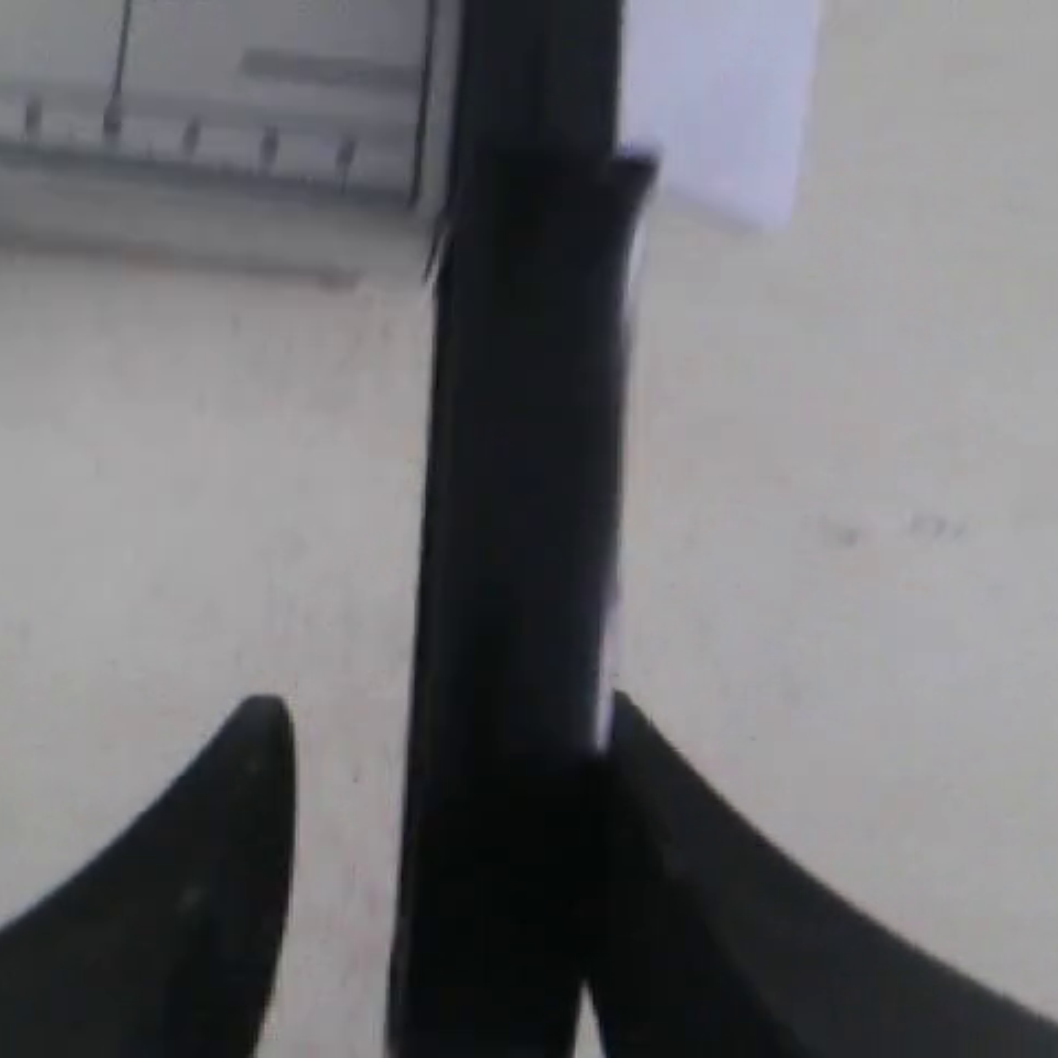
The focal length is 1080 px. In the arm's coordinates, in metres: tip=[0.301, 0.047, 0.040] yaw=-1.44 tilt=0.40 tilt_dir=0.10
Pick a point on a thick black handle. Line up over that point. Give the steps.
Thick black handle: at (503, 441)
Going straight down, the gripper lands at: (430, 771)
Offset right in the picture ≈ 0.004 m
Offset up in the picture ≈ 0.034 m
Picture right, in the arm's axes = (cos(yaw), sin(yaw)) = (cos(-1.44), sin(-1.44)) = (0.130, -0.991)
Picture up, in the arm's axes = (-sin(yaw), cos(yaw)) = (0.991, 0.130)
Move = offset right × picture right + offset up × picture up = 0.004 × (0.130, -0.991) + 0.034 × (0.991, 0.130) = (0.034, 0.000) m
Goal = tip + move = (0.301, 0.047) + (0.034, 0.000) = (0.335, 0.047) m
Distance to move = √(0.034² + 0.000²) = 0.034 m
Lined up before the move (within 0.02 m)? 0.034 ≥ 0.02, so no
